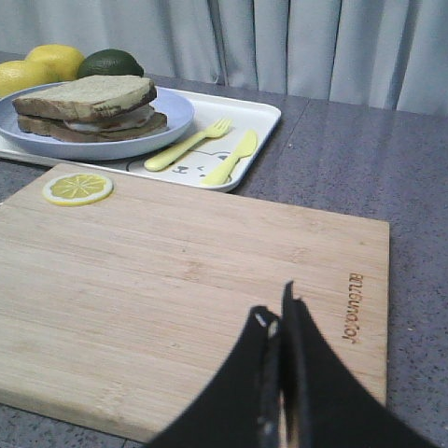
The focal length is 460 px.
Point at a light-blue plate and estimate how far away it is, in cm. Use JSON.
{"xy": [168, 103], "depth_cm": 62.3}
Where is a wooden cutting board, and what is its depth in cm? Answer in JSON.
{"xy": [115, 302], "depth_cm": 30.6}
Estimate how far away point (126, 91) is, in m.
0.49
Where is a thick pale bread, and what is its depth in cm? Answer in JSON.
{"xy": [96, 97], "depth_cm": 47.7}
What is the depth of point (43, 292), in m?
0.31
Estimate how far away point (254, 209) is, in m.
0.41
